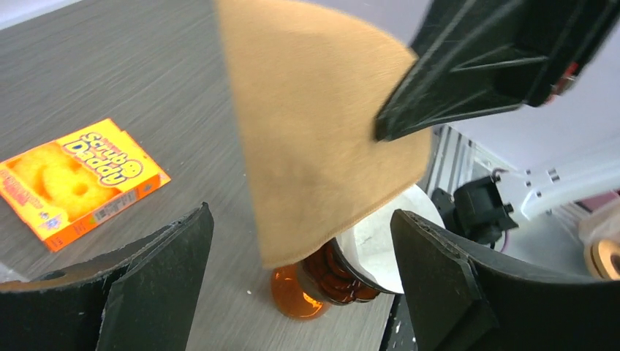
- From the camera's point of view, is the surface at (202, 67) or the surface at (385, 237) farther away? Reply in plain English.
- That would be the surface at (202, 67).
- From the camera's point of view, is the surface at (507, 126) or the surface at (111, 246) farther away? Reply in plain English.
- That would be the surface at (507, 126).
- From the camera's point of view, is the surface at (180, 39) or the surface at (507, 160) farther away? Reply in plain English.
- That would be the surface at (507, 160).
- Please tell me the depth of the surface at (225, 150) as seen from the camera. Give it in centimeters. A rough figure will do. Reply in plain English.
- About 50 centimetres from the camera.
